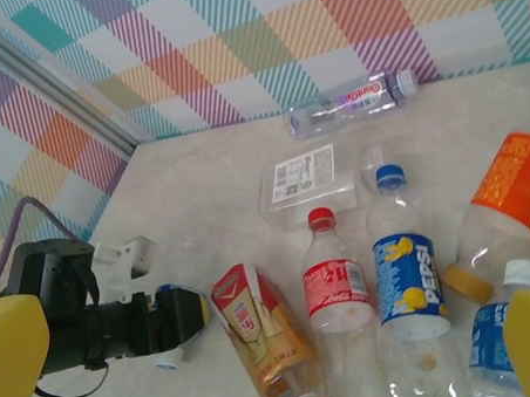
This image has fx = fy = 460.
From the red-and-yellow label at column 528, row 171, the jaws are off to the left as seen in the photo.
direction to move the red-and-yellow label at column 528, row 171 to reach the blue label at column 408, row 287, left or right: left
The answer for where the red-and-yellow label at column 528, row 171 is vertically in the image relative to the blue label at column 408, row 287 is up.
